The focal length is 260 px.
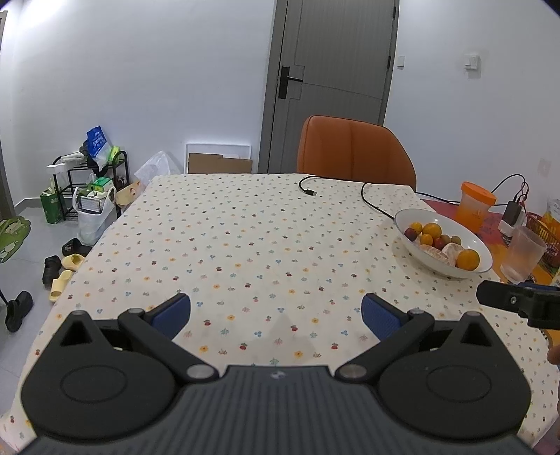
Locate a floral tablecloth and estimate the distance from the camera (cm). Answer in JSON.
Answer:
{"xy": [245, 245], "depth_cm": 37.4}

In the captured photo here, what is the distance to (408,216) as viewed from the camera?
1.497 feet

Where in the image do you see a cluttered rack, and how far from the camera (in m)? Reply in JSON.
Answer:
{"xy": [88, 182], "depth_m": 1.510}

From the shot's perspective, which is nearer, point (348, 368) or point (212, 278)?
point (348, 368)

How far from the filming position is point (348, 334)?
0.250 metres

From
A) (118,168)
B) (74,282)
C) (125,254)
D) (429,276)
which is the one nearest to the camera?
(74,282)

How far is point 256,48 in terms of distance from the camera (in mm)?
1384

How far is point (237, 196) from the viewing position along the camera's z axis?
20.34 inches

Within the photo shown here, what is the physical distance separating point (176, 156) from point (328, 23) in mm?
1420

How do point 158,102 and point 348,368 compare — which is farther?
point 158,102

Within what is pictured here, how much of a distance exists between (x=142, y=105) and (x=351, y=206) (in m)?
1.657

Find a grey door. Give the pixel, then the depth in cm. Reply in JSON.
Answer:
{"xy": [333, 81], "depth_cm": 153.4}

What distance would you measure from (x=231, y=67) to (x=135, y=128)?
2.592 ft

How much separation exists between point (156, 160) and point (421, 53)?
5.987 ft

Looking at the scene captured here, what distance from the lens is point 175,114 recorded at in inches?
60.87

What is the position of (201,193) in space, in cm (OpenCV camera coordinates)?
(-15.5, -8.2, 51.0)

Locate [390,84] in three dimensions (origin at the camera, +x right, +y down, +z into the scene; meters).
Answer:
(0.821, -1.086, 1.547)

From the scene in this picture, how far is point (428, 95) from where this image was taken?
1.168 meters

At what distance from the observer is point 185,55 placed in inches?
52.77

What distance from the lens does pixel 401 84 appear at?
1416 millimetres

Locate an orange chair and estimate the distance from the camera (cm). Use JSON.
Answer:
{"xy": [354, 151], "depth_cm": 80.7}
